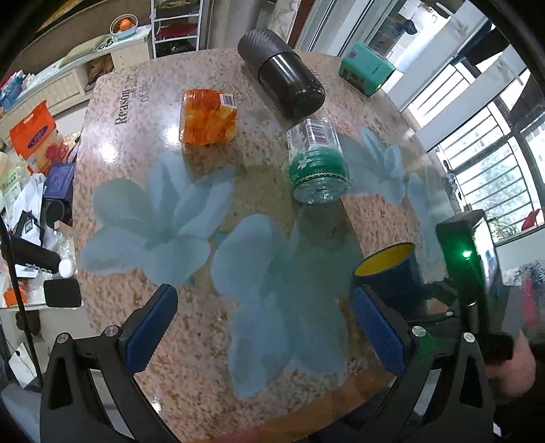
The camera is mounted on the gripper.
Input: Is the gap between the camera and the spot at pixel x=307, y=72 smaller than 6 inches? (Y/N)
Output: N.
Input: Tell me by how much the spot at pixel x=363, y=190 is farther from the camera than the spot at pixel x=176, y=205.
Output: The distance from the camera to the spot at pixel x=363, y=190 exceeds that to the spot at pixel x=176, y=205 by 2.6 inches.
Input: Does the bottle at pixel x=316, y=163 or the spot at pixel x=238, y=186 sit farther from the camera?
Output: Comparing the bottle at pixel x=316, y=163 with the spot at pixel x=238, y=186, the object at greater depth is the spot at pixel x=238, y=186.
Input: I'd like the distance from the camera to the spot at pixel x=437, y=257.
Output: In camera coordinates, the spot at pixel x=437, y=257 has a depth of 11.0 inches.
